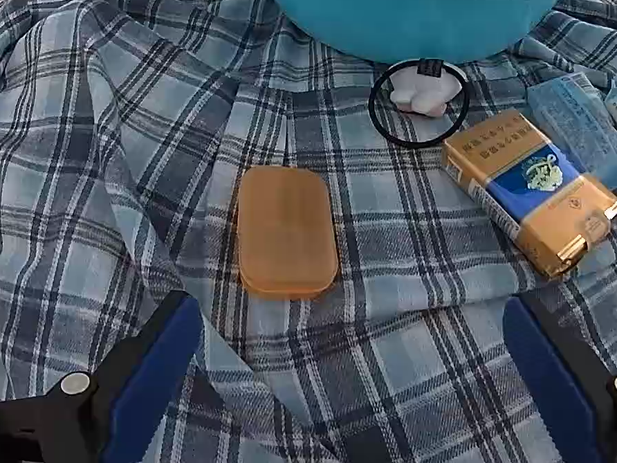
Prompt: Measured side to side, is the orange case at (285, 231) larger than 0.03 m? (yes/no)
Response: Yes.

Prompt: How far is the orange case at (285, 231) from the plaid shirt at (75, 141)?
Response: 0.139 m.

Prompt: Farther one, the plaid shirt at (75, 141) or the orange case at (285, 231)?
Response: The plaid shirt.

